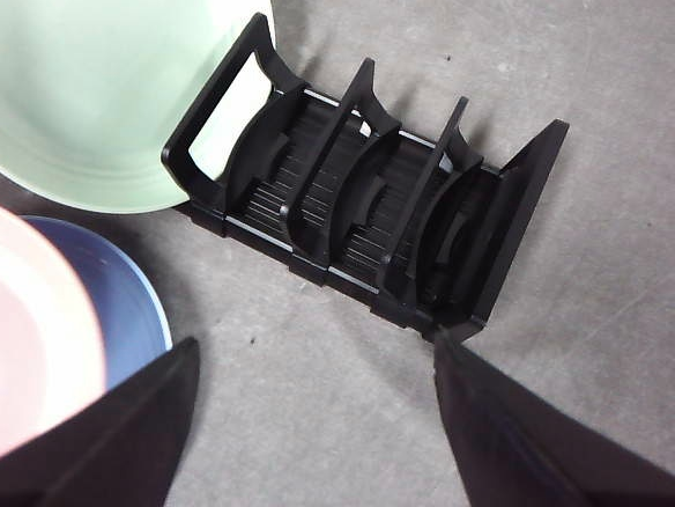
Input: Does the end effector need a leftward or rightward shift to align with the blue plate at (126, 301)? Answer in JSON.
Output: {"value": "left"}
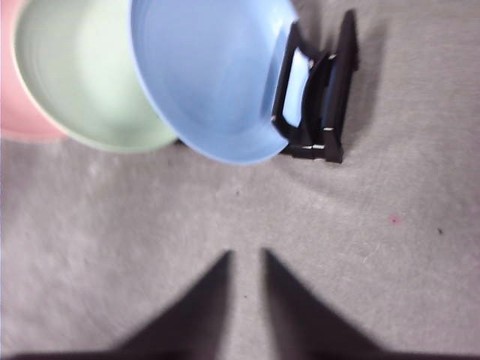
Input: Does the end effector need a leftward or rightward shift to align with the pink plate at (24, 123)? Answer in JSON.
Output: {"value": "left"}
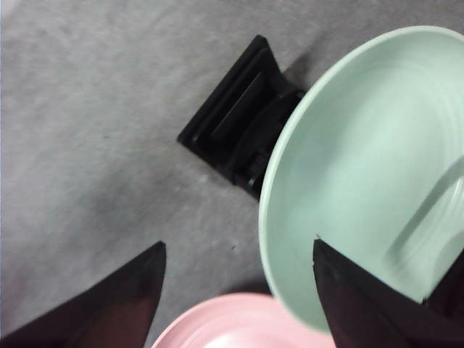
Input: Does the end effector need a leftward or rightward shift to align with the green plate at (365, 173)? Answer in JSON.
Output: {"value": "right"}
